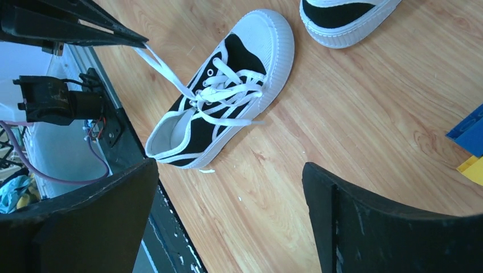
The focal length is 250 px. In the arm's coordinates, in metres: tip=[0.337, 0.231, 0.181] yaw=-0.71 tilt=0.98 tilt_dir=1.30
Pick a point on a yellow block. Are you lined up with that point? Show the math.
Yellow block: pixel (470, 168)
Where the gripper would land if lowered straight down: (312, 146)
Offset right in the image ≈ 0.133 m
Offset up in the image ≈ -0.011 m
Image right, in the arm's axes = (cos(yaw), sin(yaw)) = (cos(-0.71), sin(-0.71)) = (0.758, -0.652)
Image up, in the arm's axes = (-sin(yaw), cos(yaw)) = (0.652, 0.758)
Move = offset right * image right + offset up * image up = 0.133 * (0.758, -0.652) + (-0.011) * (0.652, 0.758) = (0.094, -0.095) m
Target = tip + move = (0.337, 0.231) + (0.094, -0.095) = (0.431, 0.136) m
Distance to move = sqrt(0.094^2 + (-0.095)^2) = 0.134 m
Lined up (within 0.02 m)? 0.134 >= 0.02, so no
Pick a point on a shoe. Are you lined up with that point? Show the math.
Shoe: pixel (233, 87)
Where the gripper would land if lowered straight down: (312, 146)
Offset right in the image ≈ -0.076 m
Offset up in the image ≈ 0.070 m
Image right, in the arm's axes = (cos(yaw), sin(yaw)) = (cos(-0.71), sin(-0.71)) = (0.758, -0.652)
Image up, in the arm's axes = (-sin(yaw), cos(yaw)) = (0.652, 0.758)
Move = offset right * image right + offset up * image up = -0.076 * (0.758, -0.652) + 0.070 * (0.652, 0.758) = (-0.012, 0.103) m
Target = tip + move = (0.337, 0.231) + (-0.012, 0.103) = (0.325, 0.334) m
Distance to move = sqrt((-0.012)^2 + 0.103^2) = 0.104 m
Lined up (within 0.02 m)? 0.104 >= 0.02, so no
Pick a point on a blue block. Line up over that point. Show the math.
Blue block: pixel (465, 133)
Where the gripper would land if lowered straight down: (312, 146)
Offset right in the image ≈ 0.130 m
Offset up in the image ≈ 0.016 m
Image right, in the arm's axes = (cos(yaw), sin(yaw)) = (cos(-0.71), sin(-0.71)) = (0.758, -0.652)
Image up, in the arm's axes = (-sin(yaw), cos(yaw)) = (0.652, 0.758)
Move = offset right * image right + offset up * image up = 0.130 * (0.758, -0.652) + 0.016 * (0.652, 0.758) = (0.109, -0.073) m
Target = tip + move = (0.337, 0.231) + (0.109, -0.073) = (0.446, 0.158) m
Distance to move = sqrt(0.109^2 + (-0.073)^2) = 0.131 m
Already lined up (within 0.02 m)? 0.131 >= 0.02, so no
